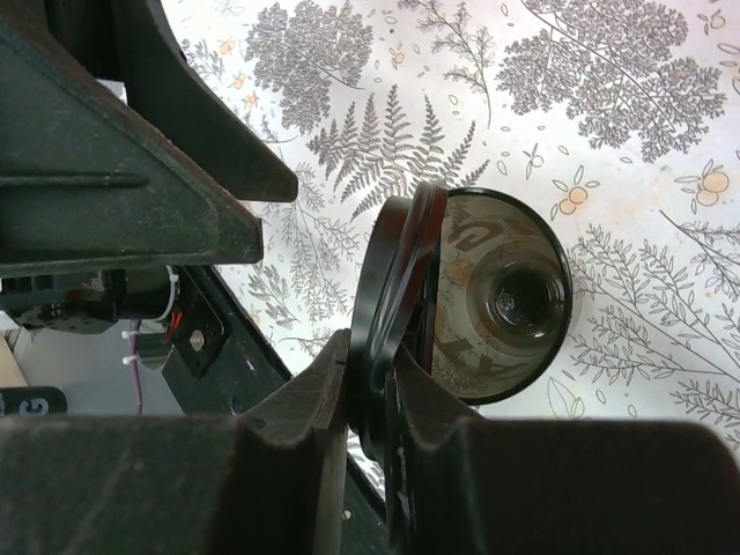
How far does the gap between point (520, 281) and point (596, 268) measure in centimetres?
3.9

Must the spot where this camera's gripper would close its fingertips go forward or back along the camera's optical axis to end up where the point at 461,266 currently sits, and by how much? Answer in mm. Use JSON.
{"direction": "forward", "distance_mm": 107}

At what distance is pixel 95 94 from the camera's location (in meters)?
0.11

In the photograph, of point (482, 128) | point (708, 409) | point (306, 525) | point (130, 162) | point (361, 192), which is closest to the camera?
point (306, 525)

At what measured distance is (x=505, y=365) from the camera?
0.22 metres

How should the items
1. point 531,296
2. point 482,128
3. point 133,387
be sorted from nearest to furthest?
point 531,296
point 482,128
point 133,387

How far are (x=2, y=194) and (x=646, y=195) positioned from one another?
0.26m

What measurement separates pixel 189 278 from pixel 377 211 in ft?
0.75

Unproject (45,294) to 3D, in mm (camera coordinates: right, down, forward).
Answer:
(-249, 9, 344)

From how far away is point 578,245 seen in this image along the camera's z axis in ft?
0.81

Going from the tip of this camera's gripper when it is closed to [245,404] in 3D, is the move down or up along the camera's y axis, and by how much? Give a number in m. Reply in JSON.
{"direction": "down", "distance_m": 0.089}

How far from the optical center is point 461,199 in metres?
0.19

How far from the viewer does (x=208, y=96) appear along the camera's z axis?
0.20 metres

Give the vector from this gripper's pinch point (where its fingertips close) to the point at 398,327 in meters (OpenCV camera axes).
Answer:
(0.008, -0.008, -0.034)

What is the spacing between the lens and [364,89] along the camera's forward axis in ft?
1.11

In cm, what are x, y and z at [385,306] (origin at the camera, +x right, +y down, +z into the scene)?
(0.4, 0.6, 11.6)

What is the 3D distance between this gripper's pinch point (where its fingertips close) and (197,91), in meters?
0.14

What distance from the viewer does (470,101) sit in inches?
11.37

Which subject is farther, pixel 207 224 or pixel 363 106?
pixel 363 106

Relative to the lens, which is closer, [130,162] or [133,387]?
[130,162]

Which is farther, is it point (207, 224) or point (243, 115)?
point (243, 115)

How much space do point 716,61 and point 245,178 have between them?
9.12 inches

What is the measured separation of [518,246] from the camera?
242 mm

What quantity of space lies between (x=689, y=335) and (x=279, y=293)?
11.17 inches

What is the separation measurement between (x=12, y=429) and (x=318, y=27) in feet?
1.32

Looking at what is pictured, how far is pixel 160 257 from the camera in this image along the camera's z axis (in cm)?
12.9

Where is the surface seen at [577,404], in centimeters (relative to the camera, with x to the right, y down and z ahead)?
(11.2, 6.6, 24.4)
